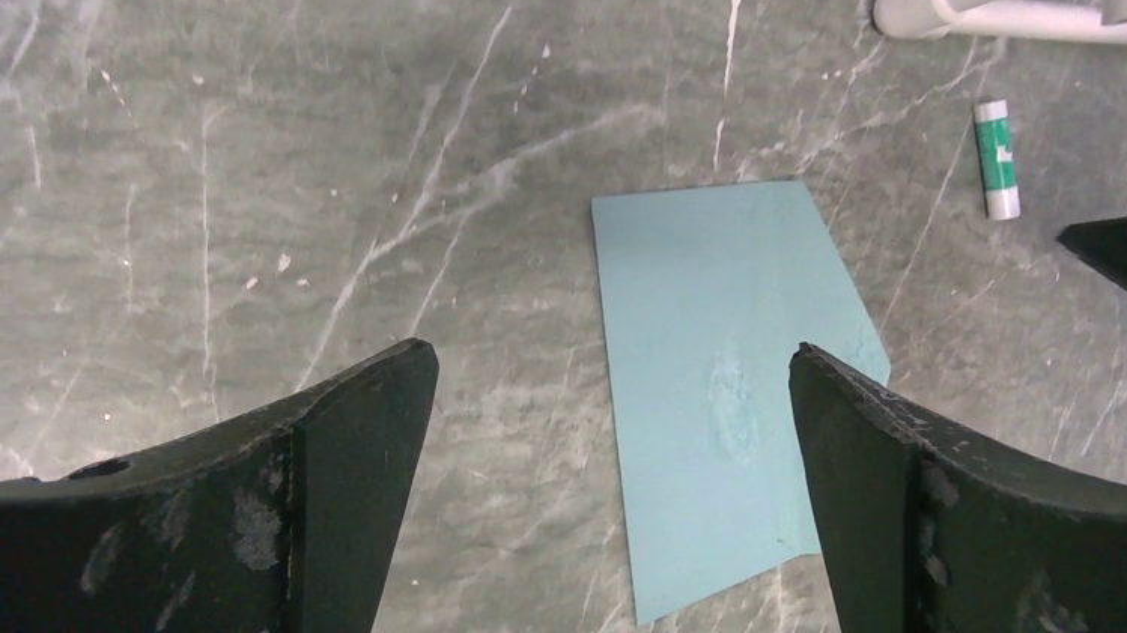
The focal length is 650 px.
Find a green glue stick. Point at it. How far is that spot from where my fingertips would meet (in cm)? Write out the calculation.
Where the fingertips would meet: pixel (609, 352), depth ~ 14.9 cm
Green glue stick: pixel (990, 113), depth ~ 44.0 cm
Ahead = object depth - fingertip depth = 44.0 - 14.9 = 29.1 cm
Right of the fingertips ~ 24.8 cm
Down from the fingertips ~ -12.9 cm
Distance = sqrt(ahead**2 + right**2 + down**2) = sqrt(29.1**2 + 24.8**2 + (-12.9)**2) = 40.4 cm
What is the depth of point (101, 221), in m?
0.22
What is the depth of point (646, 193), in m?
0.32
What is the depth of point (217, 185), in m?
0.24
